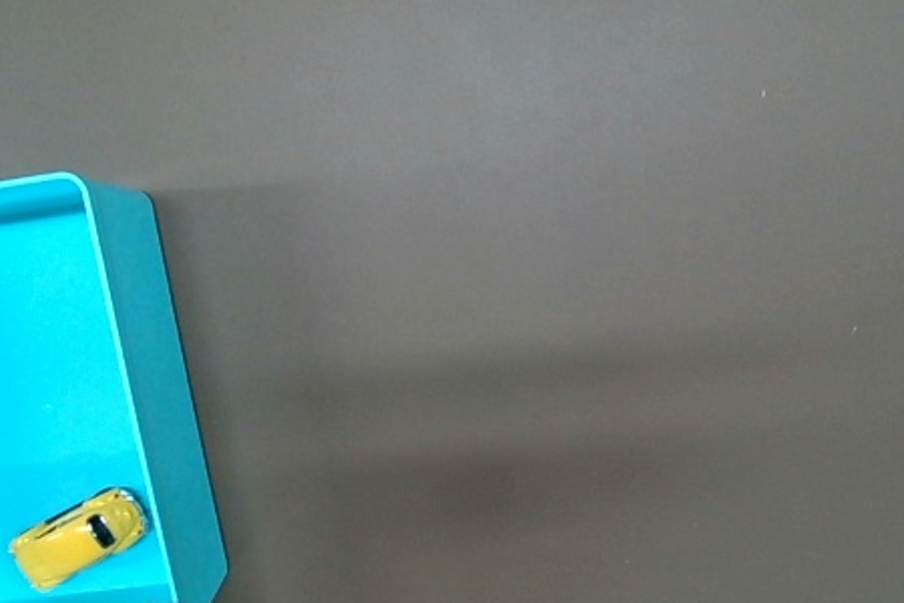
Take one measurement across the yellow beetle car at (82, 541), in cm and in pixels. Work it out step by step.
Real span ≈ 4.3 cm
Edge pixels: (67, 511), (94, 563)
Apparent span = √((94 - 67)² + (563 - 511)²) = 59 px
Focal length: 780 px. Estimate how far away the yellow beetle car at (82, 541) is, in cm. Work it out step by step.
Depth = focal length · real span / apparent span = 780 · 4.3 / 59 = 56.8 cm
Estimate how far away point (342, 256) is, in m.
0.55
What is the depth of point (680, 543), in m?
0.58
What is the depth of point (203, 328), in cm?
56.8
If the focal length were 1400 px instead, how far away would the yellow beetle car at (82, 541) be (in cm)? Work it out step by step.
Depth = focal length · real span / apparent span = 1400 · 4.3 / 59 = 102.0 cm
